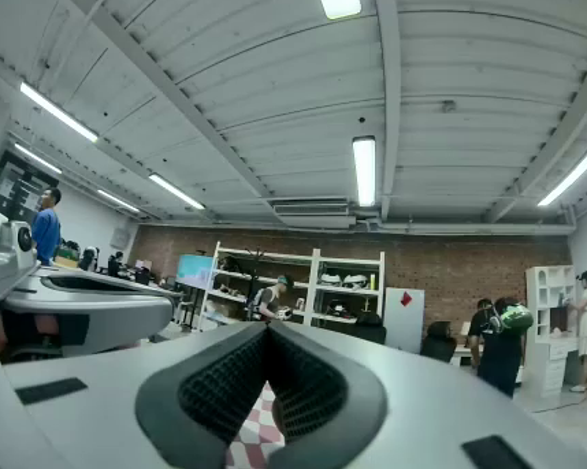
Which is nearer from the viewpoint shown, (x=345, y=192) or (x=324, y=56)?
(x=324, y=56)

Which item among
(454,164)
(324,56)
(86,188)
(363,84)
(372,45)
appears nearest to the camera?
(372,45)

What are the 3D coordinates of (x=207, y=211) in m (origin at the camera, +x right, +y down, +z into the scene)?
(-2.149, -0.573, 4.880)

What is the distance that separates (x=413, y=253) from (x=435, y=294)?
78.2cm

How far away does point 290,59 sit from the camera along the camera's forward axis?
1373 millimetres

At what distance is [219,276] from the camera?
4269mm

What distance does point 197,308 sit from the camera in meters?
4.344

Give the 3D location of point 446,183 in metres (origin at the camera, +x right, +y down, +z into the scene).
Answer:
(2.172, -0.676, 2.573)

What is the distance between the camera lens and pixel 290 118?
201.0 cm

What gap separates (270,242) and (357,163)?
287.9cm

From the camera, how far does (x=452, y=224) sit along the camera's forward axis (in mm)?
3023

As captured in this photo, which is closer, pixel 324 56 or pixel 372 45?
pixel 372 45

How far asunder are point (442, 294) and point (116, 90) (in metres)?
5.502

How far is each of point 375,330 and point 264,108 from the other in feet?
9.770

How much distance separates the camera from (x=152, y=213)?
17.273ft

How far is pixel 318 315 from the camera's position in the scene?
3.005 metres

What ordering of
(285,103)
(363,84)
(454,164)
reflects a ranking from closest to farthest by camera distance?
1. (363,84)
2. (285,103)
3. (454,164)

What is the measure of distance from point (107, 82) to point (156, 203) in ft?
13.283

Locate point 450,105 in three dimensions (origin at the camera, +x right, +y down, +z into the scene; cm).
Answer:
(147.4, -113.6, 148.7)

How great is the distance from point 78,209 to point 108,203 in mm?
935

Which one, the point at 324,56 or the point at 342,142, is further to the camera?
the point at 342,142

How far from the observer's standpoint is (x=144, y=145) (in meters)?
2.665

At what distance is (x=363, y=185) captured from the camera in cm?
231.4
